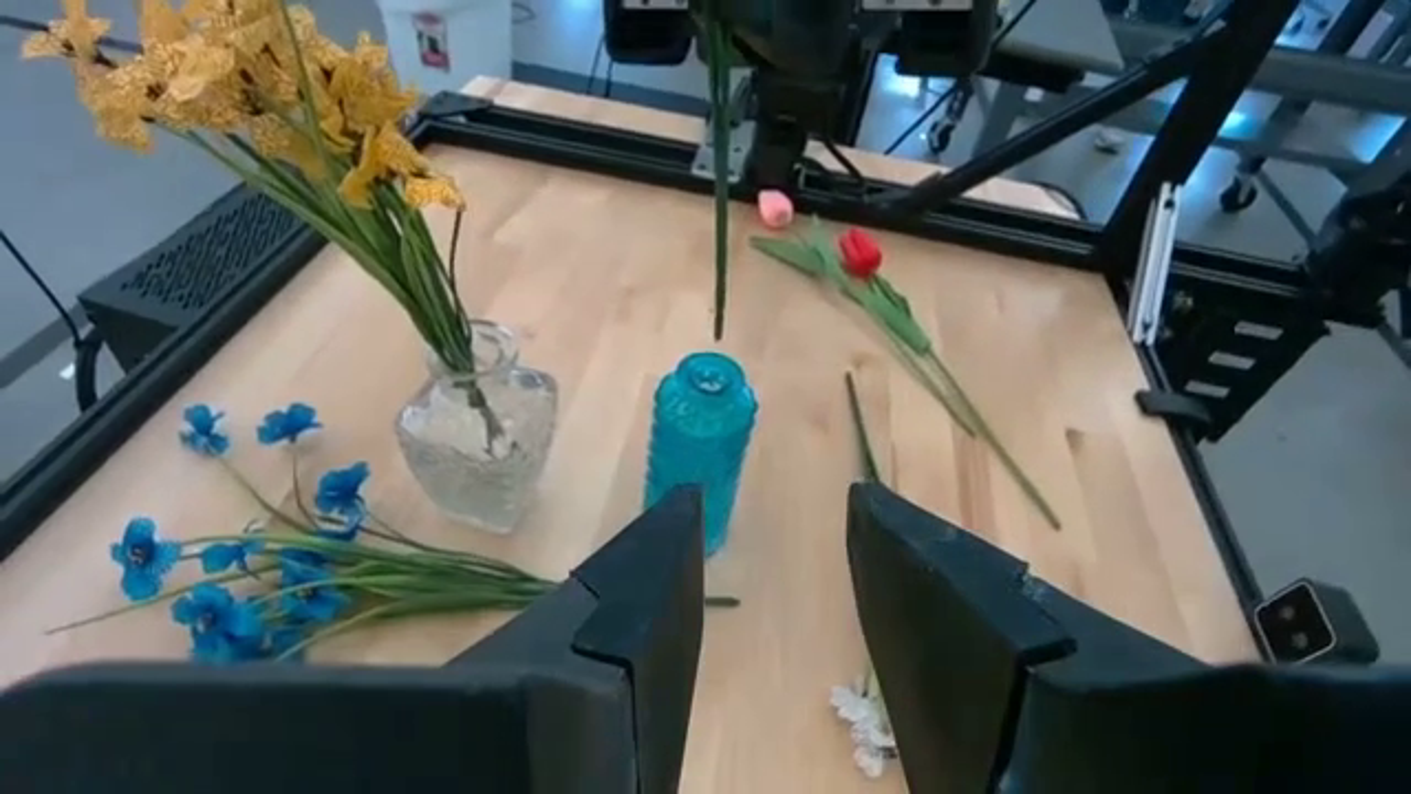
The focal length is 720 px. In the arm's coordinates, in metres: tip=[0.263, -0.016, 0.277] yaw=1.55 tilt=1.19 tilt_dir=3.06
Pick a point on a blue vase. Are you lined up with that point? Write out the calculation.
Blue vase: at (702, 411)
Where the gripper would land, going straight down: below the picture
Offset right in the picture ≈ 0.009 m
Offset up in the picture ≈ 0.195 m
Picture right, in the arm's axes = (cos(yaw), sin(yaw)) = (cos(1.55), sin(1.55)) = (0.021, 1.000)
Picture up, in the arm's axes = (-sin(yaw), cos(yaw)) = (-1.000, 0.021)
Move = offset right * picture right + offset up * picture up = 0.009 * (0.021, 1.000) + 0.195 * (-1.000, 0.021) = (-0.195, 0.013) m
Goal = tip + move = (0.263, -0.016) + (-0.195, 0.013) = (0.068, -0.003) m
Distance to move = sqrt((-0.195)^2 + 0.013^2) = 0.195 m
Lined up (within 0.02 m)? 0.195 >= 0.02, so no
